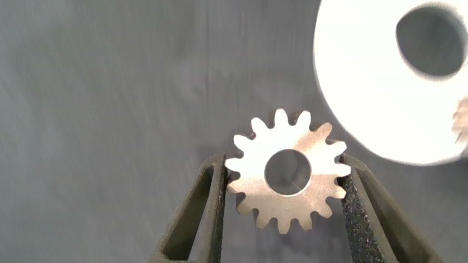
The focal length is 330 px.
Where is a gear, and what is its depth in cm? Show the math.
Pixel: (286, 136)
Edges: (277, 111), (296, 218)
Apparent span = √((296 − 277)² + (218 − 111)²) = 109 px
Real span ≈ 3.5 cm
Depth = focal length × real span / apparent span = 330 × 3.5 / 109 = 10.6 cm
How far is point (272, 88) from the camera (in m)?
0.188
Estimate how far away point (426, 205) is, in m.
0.203
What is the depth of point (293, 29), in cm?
18.6
